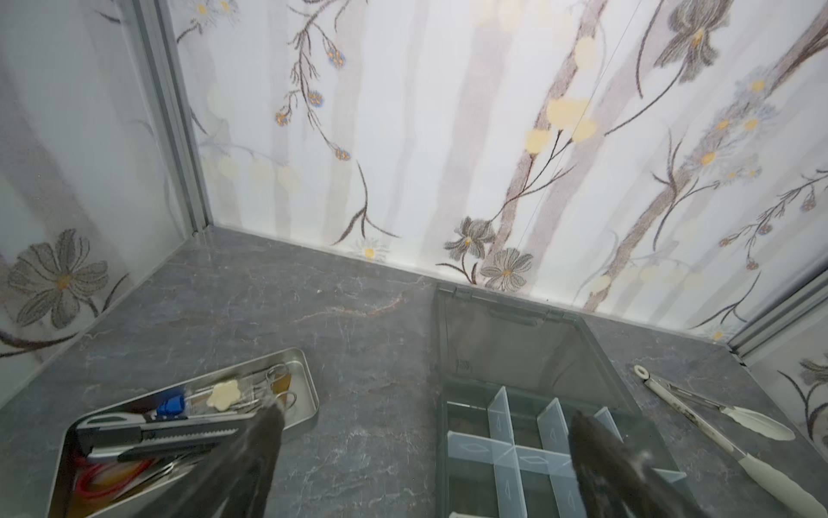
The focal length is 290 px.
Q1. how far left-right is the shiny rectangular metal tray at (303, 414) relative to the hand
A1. 13.4 centimeters to the left, more or less.

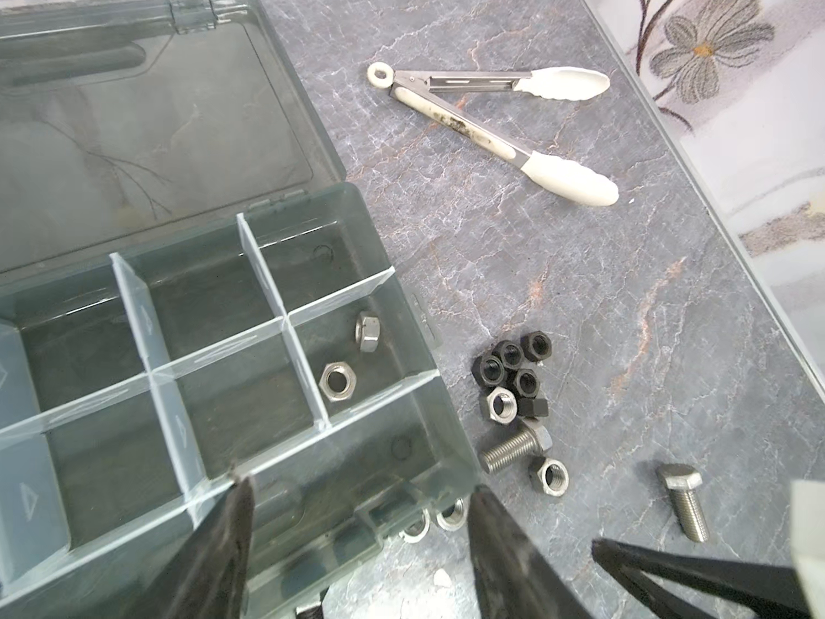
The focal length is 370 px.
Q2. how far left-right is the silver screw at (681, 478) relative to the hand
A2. 24.7 centimeters to the right, more or less.

